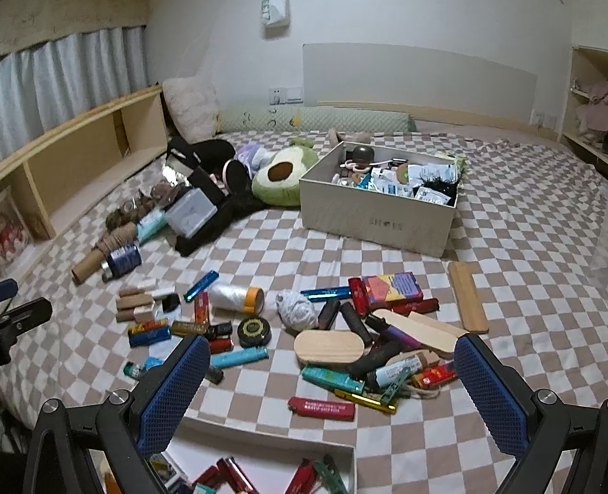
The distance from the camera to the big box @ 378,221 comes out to 0.54 m.
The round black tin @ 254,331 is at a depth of 0.40 m.
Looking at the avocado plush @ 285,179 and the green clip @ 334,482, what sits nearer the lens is the green clip.
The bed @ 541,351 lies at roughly 0.30 m from the camera.
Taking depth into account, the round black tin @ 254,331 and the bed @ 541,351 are 0.44 m apart.
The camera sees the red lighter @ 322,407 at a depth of 0.30 m.
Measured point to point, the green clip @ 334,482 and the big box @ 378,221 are 0.45 m apart.
